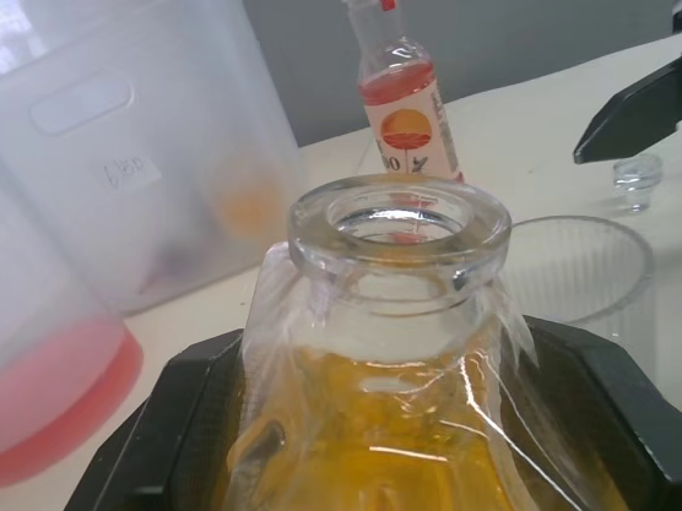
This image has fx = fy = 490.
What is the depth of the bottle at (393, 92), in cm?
39.1
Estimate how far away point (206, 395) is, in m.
0.07
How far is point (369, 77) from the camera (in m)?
0.38
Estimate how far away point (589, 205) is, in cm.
35.2
